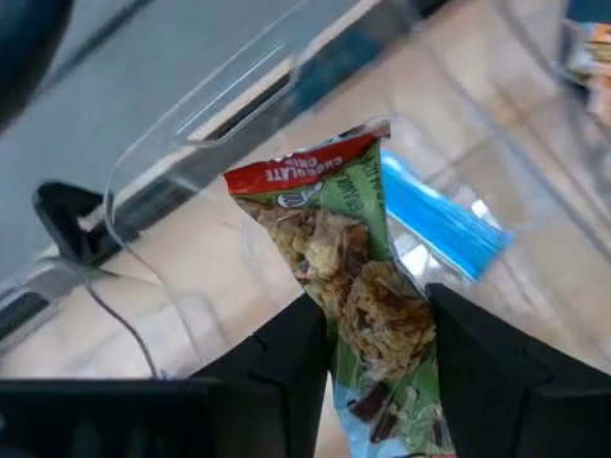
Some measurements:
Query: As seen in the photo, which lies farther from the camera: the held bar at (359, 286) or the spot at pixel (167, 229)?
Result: the spot at pixel (167, 229)
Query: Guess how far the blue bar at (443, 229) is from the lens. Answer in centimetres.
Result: 22.0 cm
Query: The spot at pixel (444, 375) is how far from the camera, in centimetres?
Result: 8.6 cm
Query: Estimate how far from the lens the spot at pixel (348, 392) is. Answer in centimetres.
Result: 9.3 cm
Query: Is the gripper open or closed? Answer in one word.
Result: Closed
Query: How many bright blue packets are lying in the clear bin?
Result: Just one
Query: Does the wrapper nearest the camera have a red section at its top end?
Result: Yes, it does
